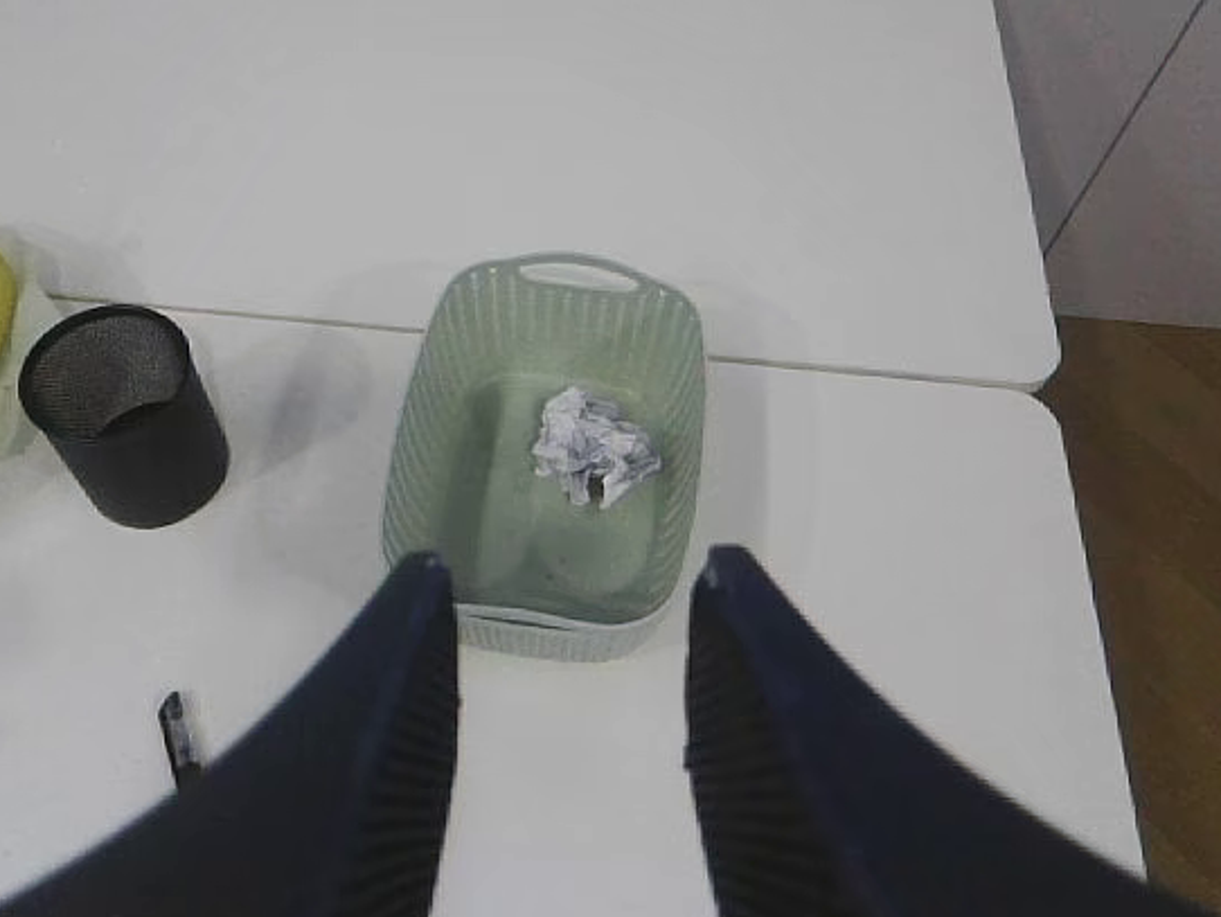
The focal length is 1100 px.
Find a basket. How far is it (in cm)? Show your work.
Pixel: (440, 415)
Endpoints: (516, 652), (579, 256)
Size in pixels = sqrt((579 - 516)**2 + (652 - 256)**2) = 401 px
True size ~ 22.2 cm
Depth = focal length * true size / size in pixels = 1100 * 22.2 / 401 = 60.9 cm
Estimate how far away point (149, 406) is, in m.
0.656
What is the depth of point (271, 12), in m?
0.875
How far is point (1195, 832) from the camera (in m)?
1.193
